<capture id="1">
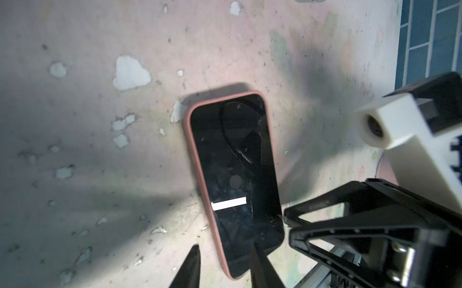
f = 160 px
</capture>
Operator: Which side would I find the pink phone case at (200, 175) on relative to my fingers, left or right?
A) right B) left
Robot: B) left
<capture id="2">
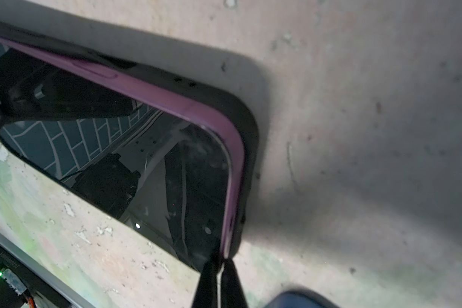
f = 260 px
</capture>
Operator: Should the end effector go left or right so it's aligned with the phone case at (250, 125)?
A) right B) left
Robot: A) right
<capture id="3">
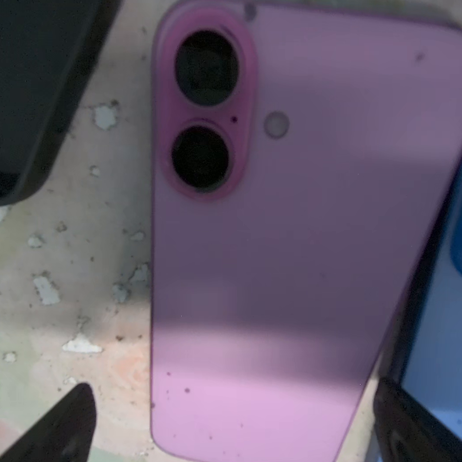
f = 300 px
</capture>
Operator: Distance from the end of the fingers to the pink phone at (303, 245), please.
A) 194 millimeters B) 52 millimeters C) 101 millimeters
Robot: B) 52 millimeters
